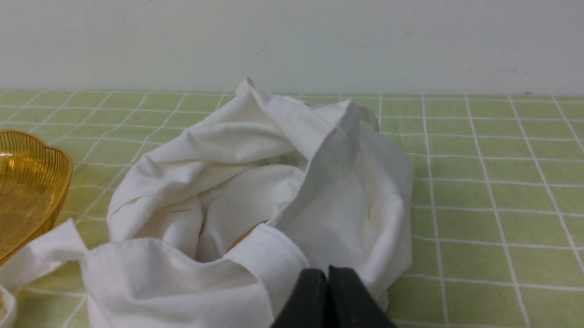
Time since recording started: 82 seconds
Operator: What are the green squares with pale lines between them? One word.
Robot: Tiles
Operator: Which lies at the greater depth: the spot at pixel (273, 255) or the spot at pixel (478, 213)?
Robot: The spot at pixel (478, 213)
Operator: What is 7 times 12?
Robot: 7 times 12 is 84.
Operator: Depth check: is the spot at pixel (252, 260) in front of the spot at pixel (260, 118) from the camera's point of view?
Robot: Yes
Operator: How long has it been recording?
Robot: It has been recording for 82 seconds.
Operator: Between the spot located at (280, 192) and the spot at pixel (111, 1), which is nearer the lens?
Robot: The spot located at (280, 192)
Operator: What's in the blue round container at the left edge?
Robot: That container is golden yellow, not blue.
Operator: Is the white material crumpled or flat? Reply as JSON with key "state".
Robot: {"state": "crumpled"}
